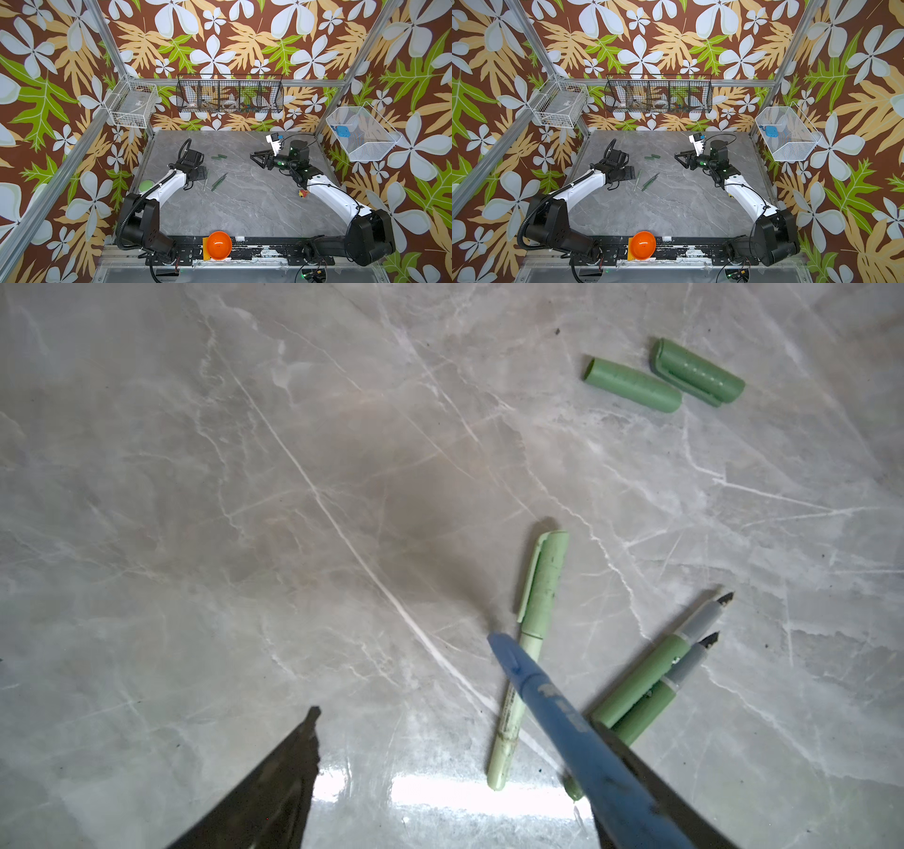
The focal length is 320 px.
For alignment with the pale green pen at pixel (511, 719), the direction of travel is right.
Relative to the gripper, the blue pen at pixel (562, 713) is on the right.
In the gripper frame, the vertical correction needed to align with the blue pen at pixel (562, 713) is 0.5 centimeters up.
